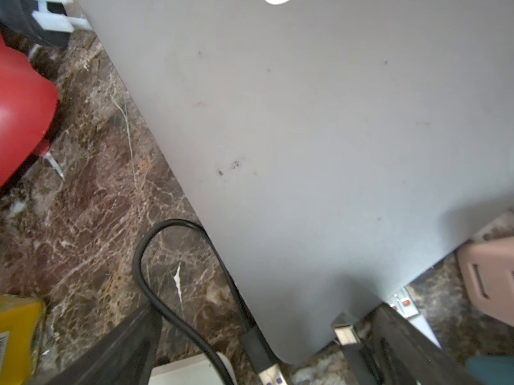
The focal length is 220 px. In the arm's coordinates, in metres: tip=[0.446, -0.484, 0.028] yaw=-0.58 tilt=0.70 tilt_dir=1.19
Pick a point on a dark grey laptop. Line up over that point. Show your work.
Dark grey laptop: pixel (341, 133)
Spot straight below the gripper: (263, 314)
Offset right in the picture ≈ 0.038 m
Offset up in the picture ≈ 0.075 m
Picture right, in the arm's axes = (cos(yaw), sin(yaw)) = (cos(-0.58), sin(-0.58)) = (0.836, -0.548)
Picture up, in the arm's axes = (-sin(yaw), cos(yaw)) = (0.548, 0.836)
Move = offset right * picture right + offset up * picture up = 0.038 * (0.836, -0.548) + 0.075 * (0.548, 0.836) = (0.073, 0.042) m
New position = tip + move = (0.446, -0.484) + (0.073, 0.042) = (0.519, -0.442) m
Length of the move = sqrt(0.073^2 + 0.042^2) = 0.084 m
Already lined up (within 0.02 m)? 0.084 >= 0.02, so no
